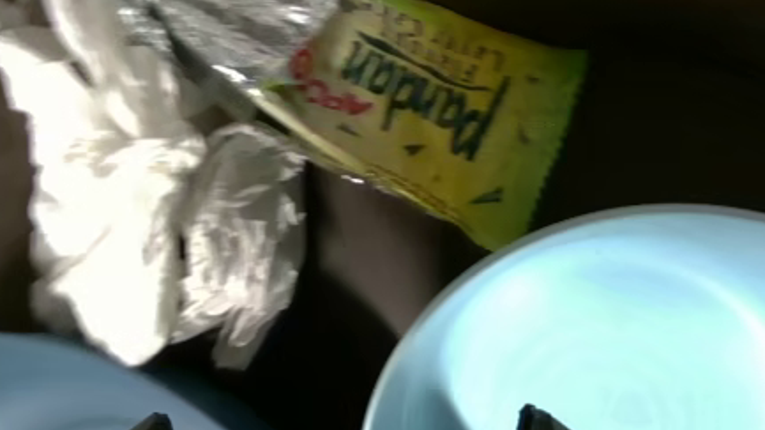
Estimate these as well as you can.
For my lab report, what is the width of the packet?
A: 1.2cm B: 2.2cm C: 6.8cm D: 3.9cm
C

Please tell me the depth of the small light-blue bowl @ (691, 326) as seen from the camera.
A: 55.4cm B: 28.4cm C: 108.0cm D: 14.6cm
D

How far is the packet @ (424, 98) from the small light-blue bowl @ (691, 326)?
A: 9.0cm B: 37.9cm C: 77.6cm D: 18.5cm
A

